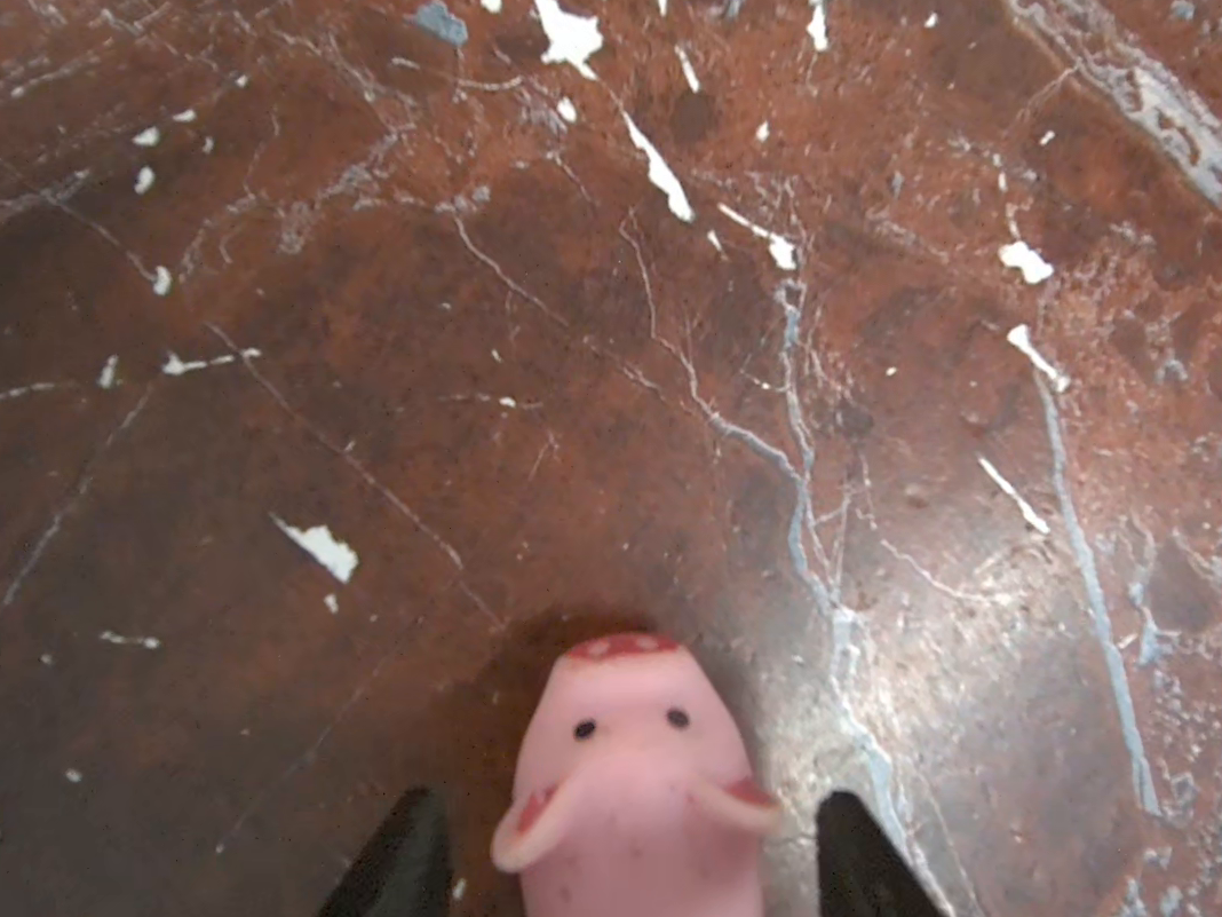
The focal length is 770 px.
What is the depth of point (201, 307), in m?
0.115
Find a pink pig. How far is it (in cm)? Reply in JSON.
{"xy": [642, 816], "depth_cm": 8.9}
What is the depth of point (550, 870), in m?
0.090
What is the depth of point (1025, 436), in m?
0.124
